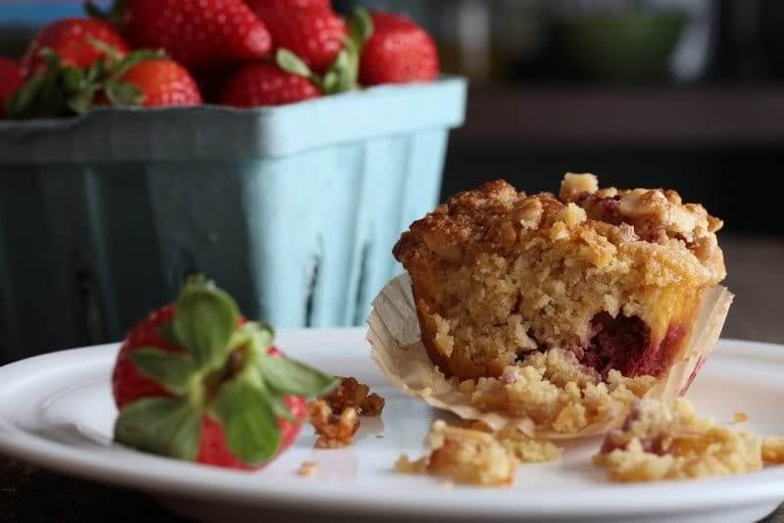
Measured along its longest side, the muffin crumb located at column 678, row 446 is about 35 mm.
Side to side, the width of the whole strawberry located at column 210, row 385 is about 35 mm.
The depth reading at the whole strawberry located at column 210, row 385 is 359 mm.
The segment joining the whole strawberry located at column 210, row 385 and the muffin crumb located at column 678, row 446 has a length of 96 mm.
